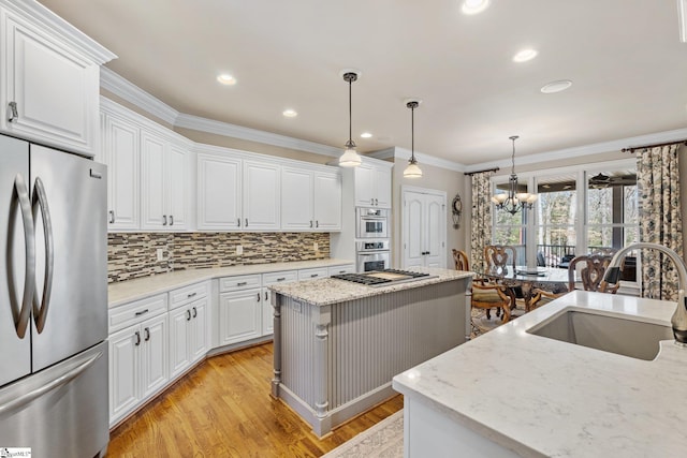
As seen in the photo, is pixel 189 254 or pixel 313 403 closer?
pixel 313 403

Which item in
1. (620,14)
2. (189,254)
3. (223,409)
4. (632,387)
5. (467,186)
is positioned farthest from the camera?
(467,186)

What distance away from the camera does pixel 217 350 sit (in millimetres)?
3402

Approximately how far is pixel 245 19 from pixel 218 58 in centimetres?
56

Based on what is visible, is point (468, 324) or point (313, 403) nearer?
point (313, 403)

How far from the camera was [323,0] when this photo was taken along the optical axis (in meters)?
1.83

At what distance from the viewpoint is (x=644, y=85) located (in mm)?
2873

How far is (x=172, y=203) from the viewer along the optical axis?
3139 millimetres

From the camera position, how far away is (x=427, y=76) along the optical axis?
2729mm

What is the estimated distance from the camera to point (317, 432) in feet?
6.91

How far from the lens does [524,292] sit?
4039 mm

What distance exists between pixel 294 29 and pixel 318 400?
2531 millimetres

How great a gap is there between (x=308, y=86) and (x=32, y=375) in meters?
2.73

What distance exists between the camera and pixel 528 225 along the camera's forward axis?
5848 mm

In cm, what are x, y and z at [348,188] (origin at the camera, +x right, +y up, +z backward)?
(7, 61, -468)

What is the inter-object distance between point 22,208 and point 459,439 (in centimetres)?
198

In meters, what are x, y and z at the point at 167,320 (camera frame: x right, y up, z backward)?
(-1.48, -0.77, -2.63)

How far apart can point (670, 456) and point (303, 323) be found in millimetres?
1948

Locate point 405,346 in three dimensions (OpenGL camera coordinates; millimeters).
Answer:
(534, -1022, -2693)

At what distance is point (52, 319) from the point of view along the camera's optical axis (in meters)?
1.56

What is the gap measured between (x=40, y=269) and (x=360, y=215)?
3605mm

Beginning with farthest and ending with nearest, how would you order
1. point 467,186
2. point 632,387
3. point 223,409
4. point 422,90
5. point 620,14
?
point 467,186 > point 422,90 > point 223,409 > point 620,14 > point 632,387

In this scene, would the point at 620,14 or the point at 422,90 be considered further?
the point at 422,90
